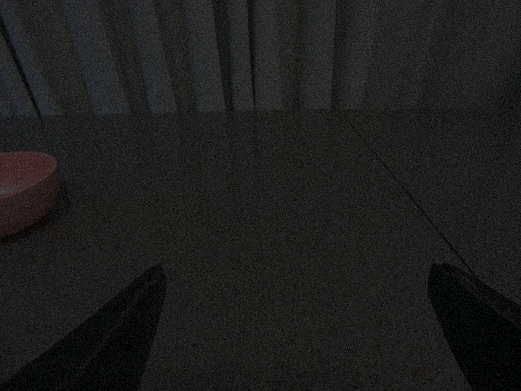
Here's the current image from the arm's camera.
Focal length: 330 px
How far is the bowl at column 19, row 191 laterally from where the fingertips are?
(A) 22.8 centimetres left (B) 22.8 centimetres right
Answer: A
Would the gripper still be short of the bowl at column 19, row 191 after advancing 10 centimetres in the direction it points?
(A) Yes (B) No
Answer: A
